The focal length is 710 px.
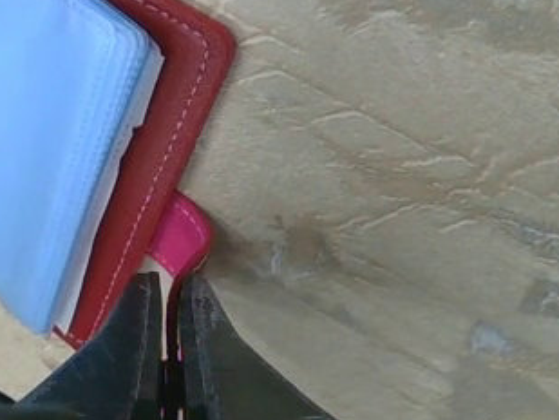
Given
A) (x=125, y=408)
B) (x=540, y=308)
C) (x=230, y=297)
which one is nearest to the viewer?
(x=125, y=408)

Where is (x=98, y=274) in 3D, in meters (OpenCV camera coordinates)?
(-0.044, 0.016, 0.170)

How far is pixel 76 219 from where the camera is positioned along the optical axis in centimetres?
15.6

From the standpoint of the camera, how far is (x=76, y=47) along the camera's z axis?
0.442 feet

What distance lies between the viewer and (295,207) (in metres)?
0.151

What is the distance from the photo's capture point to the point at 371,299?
0.513ft

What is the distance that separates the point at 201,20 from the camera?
13.4 centimetres

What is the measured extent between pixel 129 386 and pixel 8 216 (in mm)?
95

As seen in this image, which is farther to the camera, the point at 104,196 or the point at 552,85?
the point at 104,196

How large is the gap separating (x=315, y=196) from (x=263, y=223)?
0.015 m

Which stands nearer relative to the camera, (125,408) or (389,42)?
(125,408)

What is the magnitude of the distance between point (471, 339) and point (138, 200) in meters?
0.076

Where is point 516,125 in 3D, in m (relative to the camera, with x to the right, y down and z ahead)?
(0.040, -0.014, 0.127)

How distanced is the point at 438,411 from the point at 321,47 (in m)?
0.087

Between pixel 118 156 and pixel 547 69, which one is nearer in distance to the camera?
pixel 547 69

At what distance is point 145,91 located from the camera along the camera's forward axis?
14.0cm

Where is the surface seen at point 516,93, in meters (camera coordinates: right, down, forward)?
(0.039, -0.019, 0.124)

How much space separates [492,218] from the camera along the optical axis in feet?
0.451

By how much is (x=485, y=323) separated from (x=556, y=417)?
2.6cm

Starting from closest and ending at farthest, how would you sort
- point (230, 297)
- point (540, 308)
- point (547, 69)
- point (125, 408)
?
point (125, 408)
point (547, 69)
point (540, 308)
point (230, 297)

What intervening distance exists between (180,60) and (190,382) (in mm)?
72

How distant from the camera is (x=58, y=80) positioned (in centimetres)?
14.0

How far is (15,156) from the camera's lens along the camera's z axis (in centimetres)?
15.6
